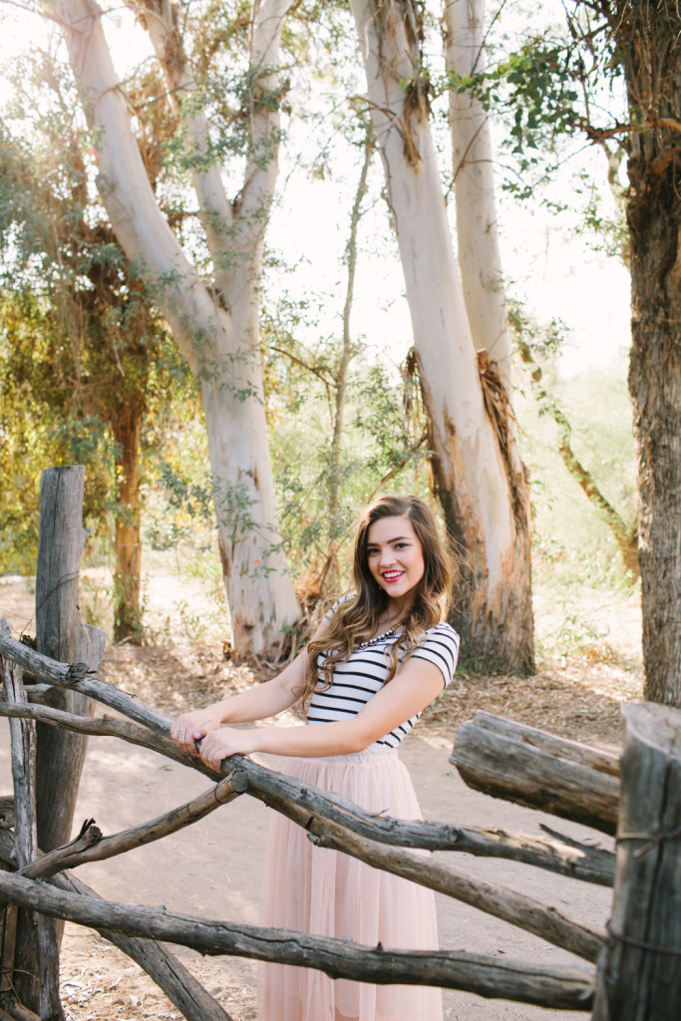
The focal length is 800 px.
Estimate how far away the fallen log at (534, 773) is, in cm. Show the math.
Endpoints: (454, 741), (619, 796)
Actual size ≈ 29.0 cm
Apparent size = √((619 - 454)² + (796 - 741)²) = 174 px
Distance from the camera = focal length · actual size / apparent size = 800 · 29.0 / 174 = 133.3 cm
